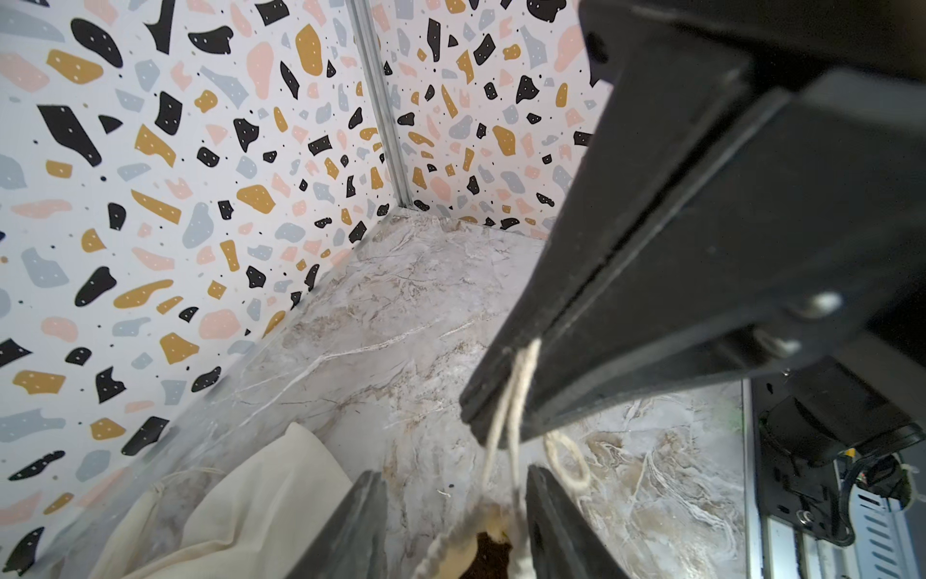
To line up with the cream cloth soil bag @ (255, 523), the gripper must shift left.
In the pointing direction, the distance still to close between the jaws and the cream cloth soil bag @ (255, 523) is 12.6 centimeters.
